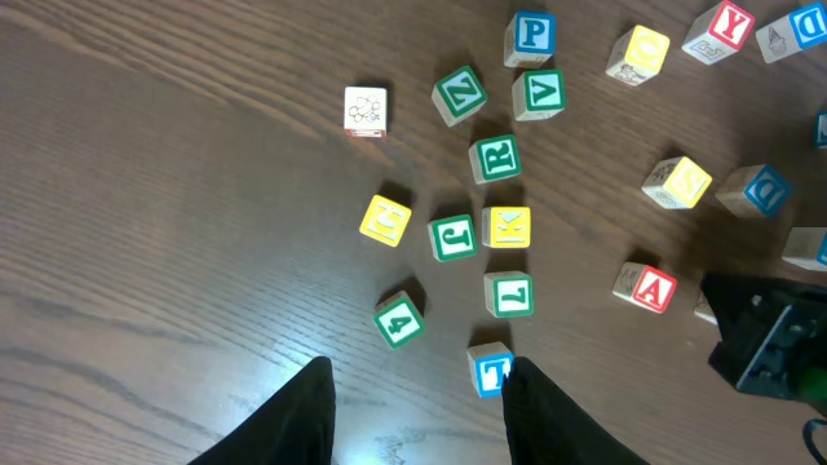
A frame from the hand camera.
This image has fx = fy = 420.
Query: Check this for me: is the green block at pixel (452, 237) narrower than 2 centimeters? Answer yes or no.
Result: no
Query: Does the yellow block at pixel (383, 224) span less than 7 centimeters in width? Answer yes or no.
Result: yes
